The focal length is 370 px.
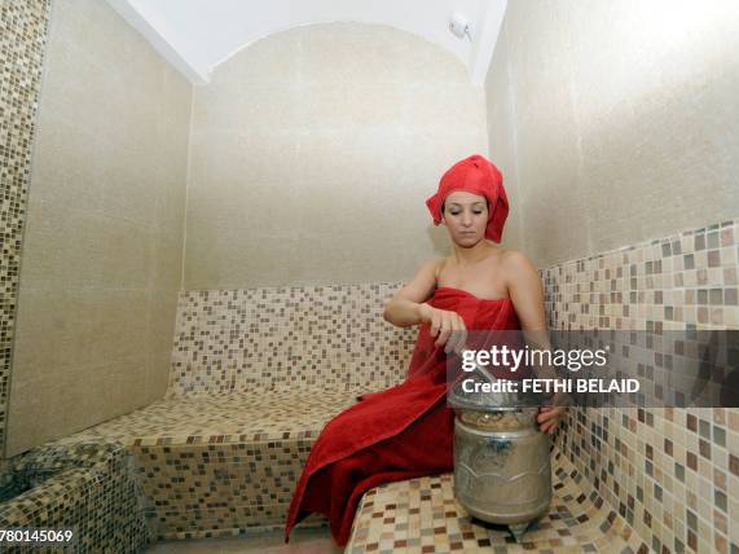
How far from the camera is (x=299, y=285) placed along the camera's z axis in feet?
6.99

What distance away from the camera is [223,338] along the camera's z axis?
2078 mm

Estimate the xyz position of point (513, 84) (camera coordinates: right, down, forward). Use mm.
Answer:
(623, -832, 1590)

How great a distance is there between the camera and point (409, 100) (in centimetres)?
223

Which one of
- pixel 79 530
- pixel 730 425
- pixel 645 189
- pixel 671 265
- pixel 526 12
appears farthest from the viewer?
pixel 526 12

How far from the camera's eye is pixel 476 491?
2.29 feet

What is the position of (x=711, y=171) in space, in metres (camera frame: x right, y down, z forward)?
(0.52, -0.16, 0.56)

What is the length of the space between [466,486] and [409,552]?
18cm

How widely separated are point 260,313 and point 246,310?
0.09 meters

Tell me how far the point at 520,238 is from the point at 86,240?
72.1 inches

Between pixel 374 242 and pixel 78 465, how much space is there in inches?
61.9

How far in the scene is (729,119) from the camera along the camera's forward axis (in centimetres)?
52

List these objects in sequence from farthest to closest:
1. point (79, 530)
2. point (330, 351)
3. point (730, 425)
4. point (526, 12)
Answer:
point (330, 351) > point (526, 12) > point (79, 530) > point (730, 425)

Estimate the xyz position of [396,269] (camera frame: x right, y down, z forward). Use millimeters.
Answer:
(157, -41, 2119)

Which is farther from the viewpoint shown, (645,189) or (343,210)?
(343,210)

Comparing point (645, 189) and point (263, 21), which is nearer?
point (645, 189)

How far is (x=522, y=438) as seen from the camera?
67 cm

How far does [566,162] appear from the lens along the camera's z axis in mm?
1094

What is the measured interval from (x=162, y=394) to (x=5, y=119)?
1370 mm

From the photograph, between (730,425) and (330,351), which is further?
(330,351)

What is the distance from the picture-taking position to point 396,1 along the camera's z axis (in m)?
2.08

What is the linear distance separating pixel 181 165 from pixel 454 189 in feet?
5.64

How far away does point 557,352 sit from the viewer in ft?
3.70
